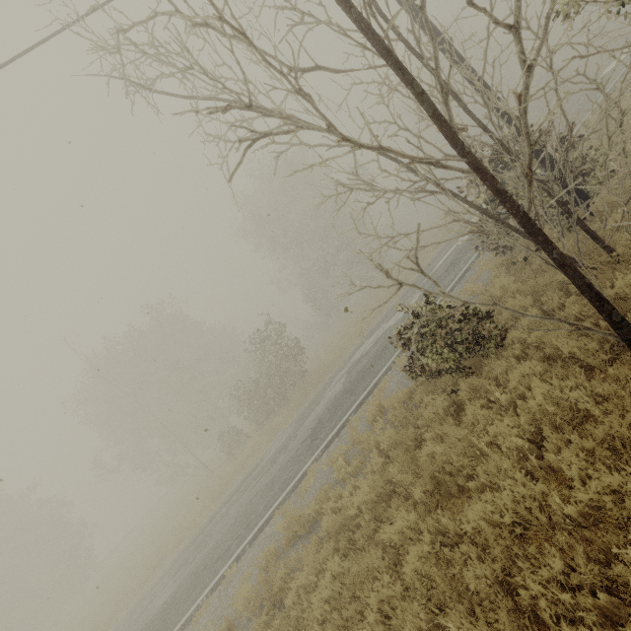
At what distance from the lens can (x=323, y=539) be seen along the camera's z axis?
682cm

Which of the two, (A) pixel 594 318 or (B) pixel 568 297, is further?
(B) pixel 568 297

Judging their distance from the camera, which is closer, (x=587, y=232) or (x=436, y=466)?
(x=436, y=466)

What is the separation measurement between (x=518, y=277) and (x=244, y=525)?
1143 cm

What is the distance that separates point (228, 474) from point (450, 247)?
1917 cm

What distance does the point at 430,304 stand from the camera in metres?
7.02

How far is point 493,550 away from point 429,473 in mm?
1765

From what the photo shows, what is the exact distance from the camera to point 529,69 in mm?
3240

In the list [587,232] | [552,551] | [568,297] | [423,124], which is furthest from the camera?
[423,124]

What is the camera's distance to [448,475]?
4.95m

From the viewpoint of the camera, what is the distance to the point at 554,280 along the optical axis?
668 centimetres

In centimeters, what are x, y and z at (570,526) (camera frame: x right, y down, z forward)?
(272, 226, 337)

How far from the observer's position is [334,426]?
36.2 ft

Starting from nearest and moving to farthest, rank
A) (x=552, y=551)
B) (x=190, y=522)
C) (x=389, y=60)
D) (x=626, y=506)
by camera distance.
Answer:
(x=626, y=506), (x=552, y=551), (x=389, y=60), (x=190, y=522)

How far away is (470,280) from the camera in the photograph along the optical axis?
38.3 ft

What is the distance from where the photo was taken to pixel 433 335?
654cm

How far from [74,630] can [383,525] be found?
93.8 ft

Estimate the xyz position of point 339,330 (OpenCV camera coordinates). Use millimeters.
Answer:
(2303, 1457, 30078)

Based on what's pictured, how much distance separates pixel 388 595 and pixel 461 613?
1.09 m

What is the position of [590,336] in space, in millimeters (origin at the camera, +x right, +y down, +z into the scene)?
(4539, 350, 5215)

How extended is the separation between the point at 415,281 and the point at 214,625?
1717 cm

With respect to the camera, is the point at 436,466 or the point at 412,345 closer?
the point at 436,466

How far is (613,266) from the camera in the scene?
525 centimetres
